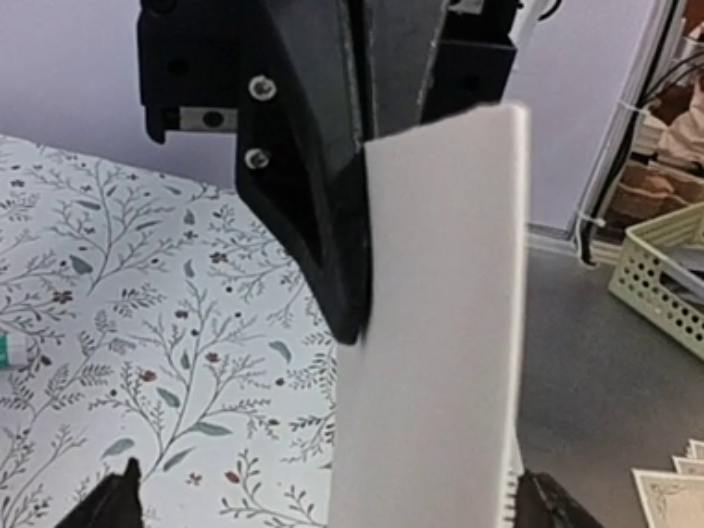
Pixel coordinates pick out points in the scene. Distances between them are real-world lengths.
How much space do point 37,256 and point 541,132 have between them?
1.927ft

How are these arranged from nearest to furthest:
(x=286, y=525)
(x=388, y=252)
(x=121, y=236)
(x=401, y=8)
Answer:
(x=388, y=252) → (x=401, y=8) → (x=286, y=525) → (x=121, y=236)

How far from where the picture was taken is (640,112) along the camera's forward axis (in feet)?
2.355

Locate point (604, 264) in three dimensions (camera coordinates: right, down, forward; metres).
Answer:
(0.331, 0.006, 0.786)

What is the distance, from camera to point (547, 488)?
0.089m

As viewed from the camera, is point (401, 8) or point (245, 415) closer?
point (401, 8)

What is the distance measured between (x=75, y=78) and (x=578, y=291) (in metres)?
0.676

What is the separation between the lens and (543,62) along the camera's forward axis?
0.699 meters

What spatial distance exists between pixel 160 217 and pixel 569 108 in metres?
0.498

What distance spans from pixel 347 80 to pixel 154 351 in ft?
1.336

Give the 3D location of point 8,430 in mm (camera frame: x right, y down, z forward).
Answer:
(-229, 118, 375)

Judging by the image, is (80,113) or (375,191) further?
(80,113)

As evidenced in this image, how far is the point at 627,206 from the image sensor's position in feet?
2.740

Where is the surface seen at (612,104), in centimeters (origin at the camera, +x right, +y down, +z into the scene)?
(32.5, -19.1, 72.2)

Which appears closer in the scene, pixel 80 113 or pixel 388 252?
pixel 388 252

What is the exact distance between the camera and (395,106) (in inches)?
4.77

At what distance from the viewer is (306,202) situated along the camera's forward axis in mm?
150

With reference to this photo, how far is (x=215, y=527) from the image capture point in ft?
1.198

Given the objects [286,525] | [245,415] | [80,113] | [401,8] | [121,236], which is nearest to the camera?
[401,8]

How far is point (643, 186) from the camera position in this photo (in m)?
0.870

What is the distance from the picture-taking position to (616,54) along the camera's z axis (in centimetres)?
68.9

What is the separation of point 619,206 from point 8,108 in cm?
85.6
